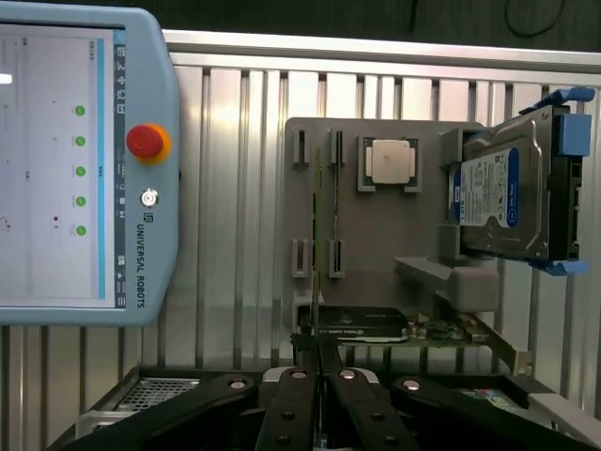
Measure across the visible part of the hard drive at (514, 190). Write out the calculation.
Physical size ≈ 10.2 cm
Opposite edges: (512, 257), (517, 117)
Size in the image = sqrt((517 - 512)^2 + (257 - 117)^2) = 140 px
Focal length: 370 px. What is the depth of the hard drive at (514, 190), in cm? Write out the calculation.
Depth = focal length * physical size / size in the image = 370 * 10.2 / 140 = 27.0 cm
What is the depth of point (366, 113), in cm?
38.5
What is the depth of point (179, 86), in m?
0.38
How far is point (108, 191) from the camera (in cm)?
34.5
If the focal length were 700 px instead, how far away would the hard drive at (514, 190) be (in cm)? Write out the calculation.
Depth = focal length * physical size / size in the image = 700 * 10.2 / 140 = 51.0 cm
